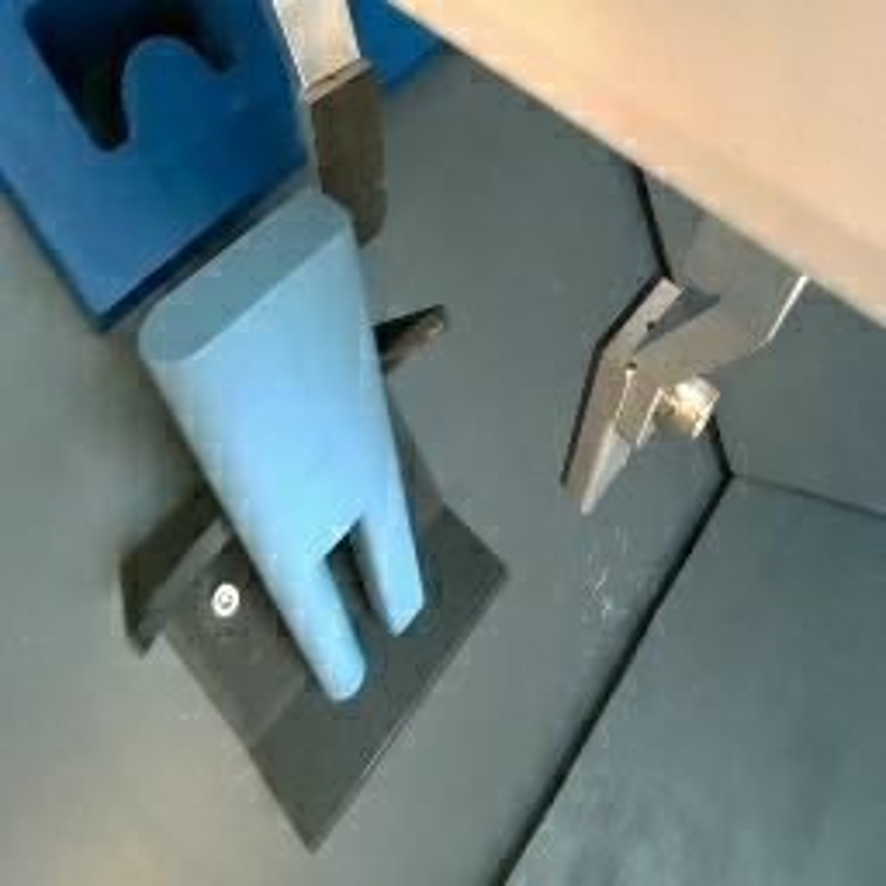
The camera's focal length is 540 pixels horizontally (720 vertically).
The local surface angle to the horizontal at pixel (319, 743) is 51°.
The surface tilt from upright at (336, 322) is 55°.
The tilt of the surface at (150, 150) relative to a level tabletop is 1°.
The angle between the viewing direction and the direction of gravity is 33°.
